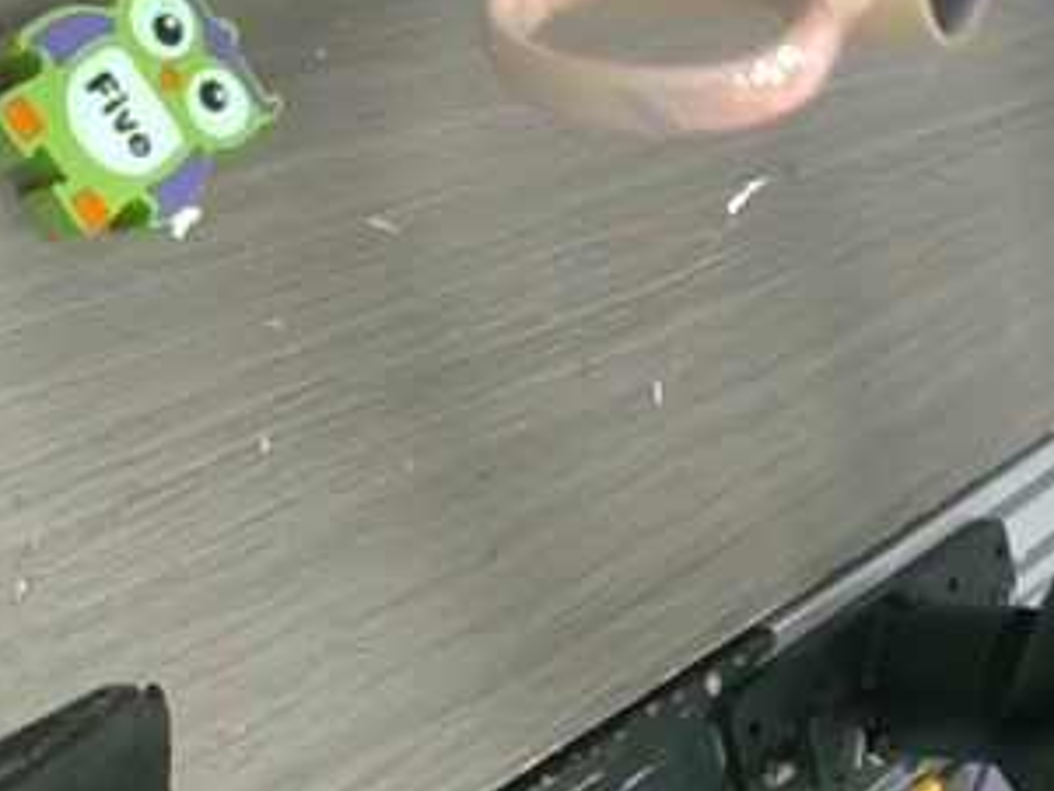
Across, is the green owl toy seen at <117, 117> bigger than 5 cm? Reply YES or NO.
YES.
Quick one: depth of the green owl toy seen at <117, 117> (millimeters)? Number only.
365
